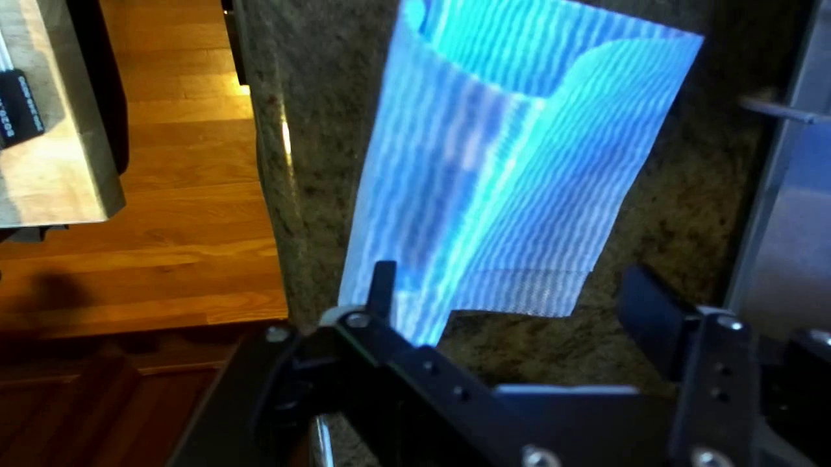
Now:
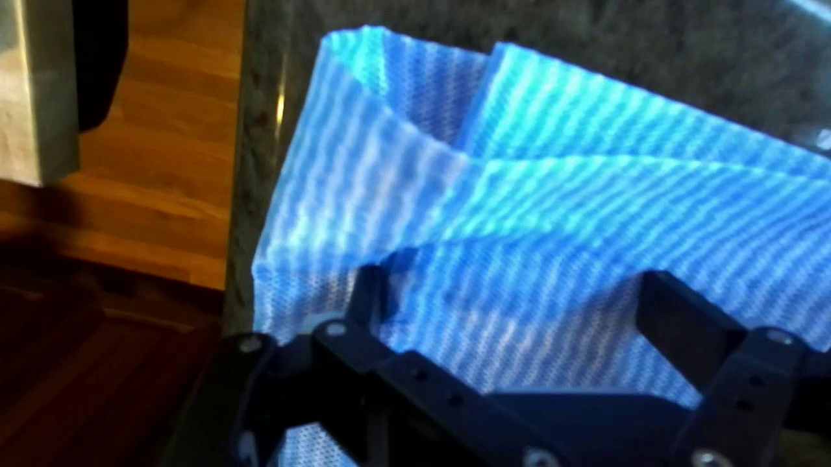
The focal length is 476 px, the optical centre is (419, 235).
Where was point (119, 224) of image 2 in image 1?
[126, 290]
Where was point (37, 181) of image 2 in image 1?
[103, 218]
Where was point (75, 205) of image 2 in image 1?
[78, 285]
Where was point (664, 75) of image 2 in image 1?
out of view
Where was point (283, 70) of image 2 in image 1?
[276, 63]
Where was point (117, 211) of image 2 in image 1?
[120, 279]
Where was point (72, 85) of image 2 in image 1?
[104, 139]
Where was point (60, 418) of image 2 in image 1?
out of view
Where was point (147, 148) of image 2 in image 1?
[129, 211]
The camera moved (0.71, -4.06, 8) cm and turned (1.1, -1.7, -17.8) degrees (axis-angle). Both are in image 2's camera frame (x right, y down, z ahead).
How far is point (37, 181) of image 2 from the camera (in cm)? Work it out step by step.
In image 1: (103, 218)
Lens distortion: small
Corrected for the turn = (103, 218) rotated by (-1.1, 1.7, 17.8) degrees = (142, 136)
Parallax in x = 142 - 37 = 105 px
Pixels from centre = 142 - 419 = -277 px
Depth = (focal length * move right - pixels from centre * move ahead) / parallax = (476 * 0.71 - (-277) * 8) / 105 = (337.96 - (-2216)) / 105 = 2553.96 / 105 = 24.3 cm
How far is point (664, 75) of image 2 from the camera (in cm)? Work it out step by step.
In image 1: out of view, so can't triangulate
Depth by eye ≈ 13.0 cm
